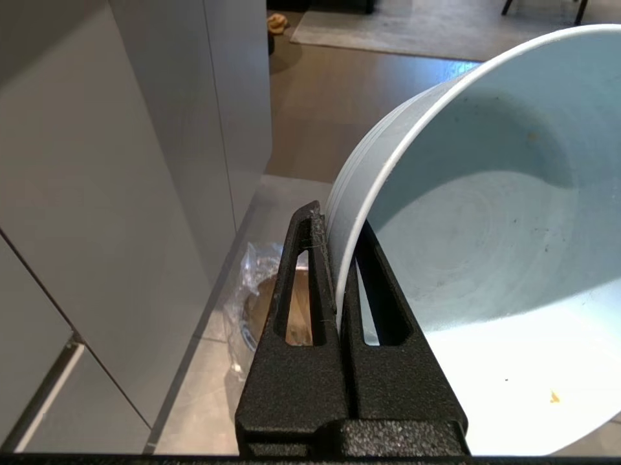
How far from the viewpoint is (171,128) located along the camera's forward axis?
0.614 metres

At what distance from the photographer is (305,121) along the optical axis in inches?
60.58

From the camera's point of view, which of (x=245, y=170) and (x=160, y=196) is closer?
(x=160, y=196)

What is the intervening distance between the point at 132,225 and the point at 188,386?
46.7 cm

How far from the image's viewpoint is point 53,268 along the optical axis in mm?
413

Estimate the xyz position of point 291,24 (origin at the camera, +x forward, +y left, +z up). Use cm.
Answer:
(209.8, 9.7, 104.0)

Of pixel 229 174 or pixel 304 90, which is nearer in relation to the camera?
pixel 229 174

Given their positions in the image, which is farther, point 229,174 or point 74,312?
point 229,174

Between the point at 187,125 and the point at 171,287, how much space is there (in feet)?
0.883

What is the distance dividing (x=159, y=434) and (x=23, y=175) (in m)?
0.626

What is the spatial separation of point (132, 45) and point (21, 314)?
0.322 m

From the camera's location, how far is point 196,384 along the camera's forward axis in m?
0.877

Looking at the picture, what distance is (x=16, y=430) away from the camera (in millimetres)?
398

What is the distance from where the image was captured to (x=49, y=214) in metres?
0.396

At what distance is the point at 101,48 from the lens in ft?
1.416

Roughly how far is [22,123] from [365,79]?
1.593 metres

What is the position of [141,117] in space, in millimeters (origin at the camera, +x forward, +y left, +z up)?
(528, 216, 147)

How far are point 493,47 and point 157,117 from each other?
191.5cm

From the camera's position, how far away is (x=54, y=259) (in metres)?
0.413

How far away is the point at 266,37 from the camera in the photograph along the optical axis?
988 millimetres

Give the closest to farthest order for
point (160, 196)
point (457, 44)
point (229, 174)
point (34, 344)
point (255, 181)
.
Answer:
point (34, 344) → point (160, 196) → point (229, 174) → point (255, 181) → point (457, 44)

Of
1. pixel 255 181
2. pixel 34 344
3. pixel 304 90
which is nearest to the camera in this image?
pixel 34 344

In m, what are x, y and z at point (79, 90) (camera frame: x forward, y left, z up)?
(0.410, 0.232, 0.143)
